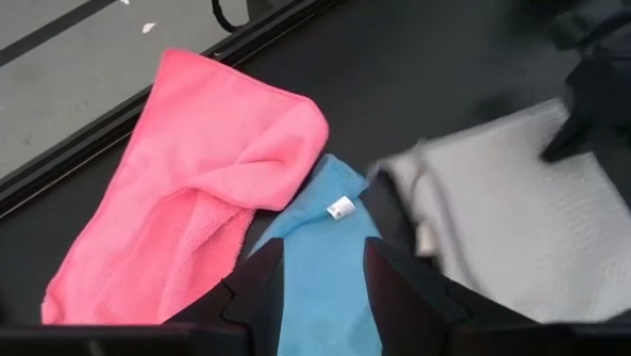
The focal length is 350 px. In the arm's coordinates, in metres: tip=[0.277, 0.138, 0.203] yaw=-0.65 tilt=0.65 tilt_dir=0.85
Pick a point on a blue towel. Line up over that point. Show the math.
Blue towel: pixel (317, 278)
Spot straight below the gripper: (297, 283)
Gap right in the picture ≈ 0.017 m
Gap up in the picture ≈ 0.004 m
Picture right, in the arm's axes = (cos(yaw), sin(yaw)) = (cos(-0.65), sin(-0.65)) = (0.796, -0.605)
Picture up, in the arm's axes = (-sin(yaw), cos(yaw)) = (0.605, 0.796)
Move = gap right × picture right + gap up × picture up = 0.017 × (0.796, -0.605) + 0.004 × (0.605, 0.796) = (0.016, -0.007) m
Goal = tip + move = (0.277, 0.138) + (0.016, -0.007) = (0.293, 0.131) m
Distance to move = √(0.016² + (-0.007)²) = 0.017 m
Lined up before the move (within 0.02 m)? 0.017 < 0.02, so yes
